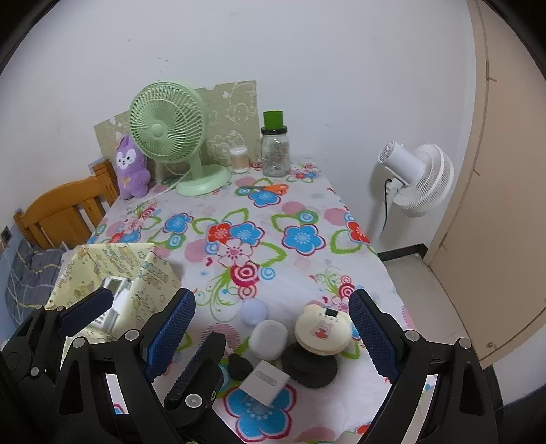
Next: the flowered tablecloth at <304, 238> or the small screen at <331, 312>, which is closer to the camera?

The small screen.

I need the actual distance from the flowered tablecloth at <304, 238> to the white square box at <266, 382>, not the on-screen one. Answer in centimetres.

26.1 centimetres.

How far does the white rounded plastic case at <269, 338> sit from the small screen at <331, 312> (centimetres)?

9.1 centimetres.

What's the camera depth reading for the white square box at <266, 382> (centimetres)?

18.9 centimetres.

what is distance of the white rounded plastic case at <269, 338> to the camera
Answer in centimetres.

23.5 centimetres.

